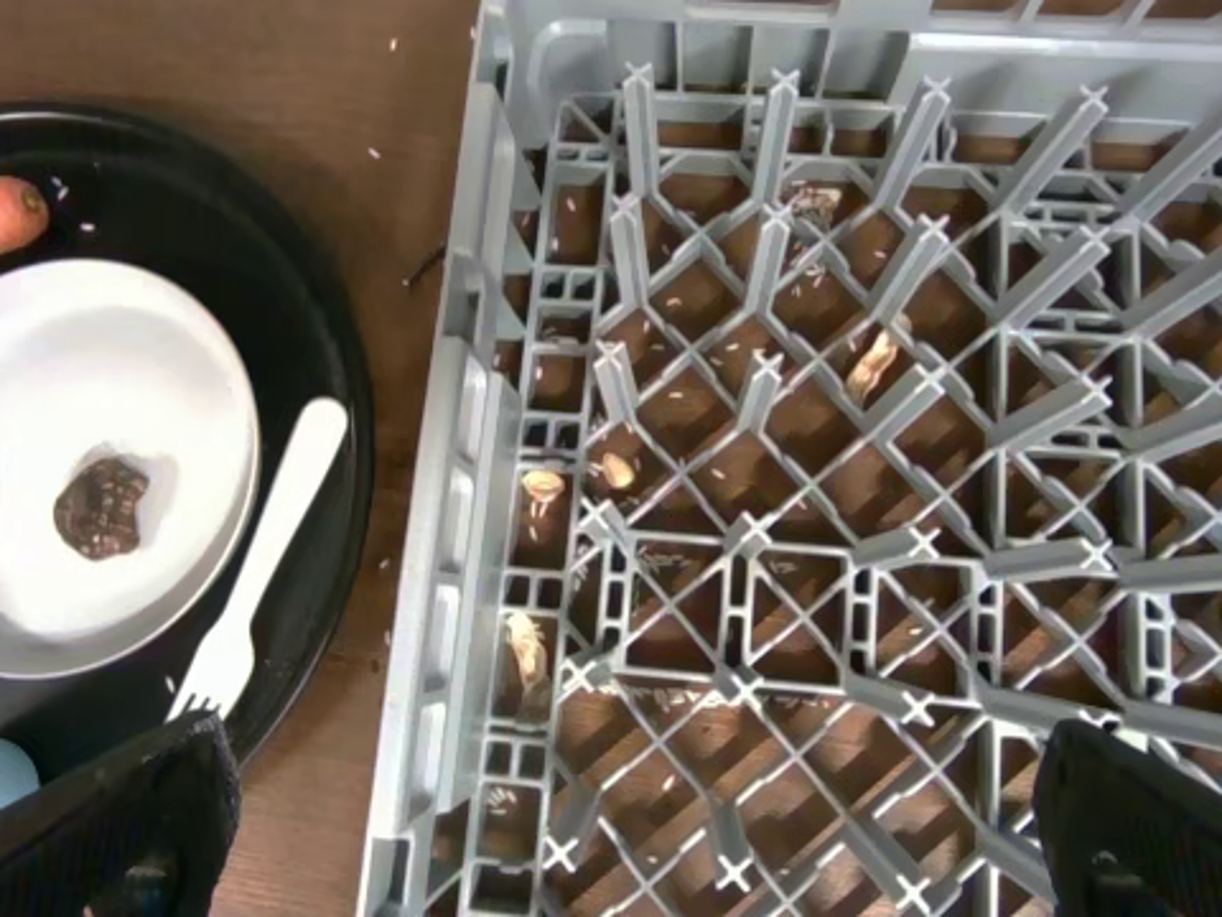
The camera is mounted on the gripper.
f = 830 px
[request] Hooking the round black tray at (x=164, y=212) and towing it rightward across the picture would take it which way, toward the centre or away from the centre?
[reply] toward the centre
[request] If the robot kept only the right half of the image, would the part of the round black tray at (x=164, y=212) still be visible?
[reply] no
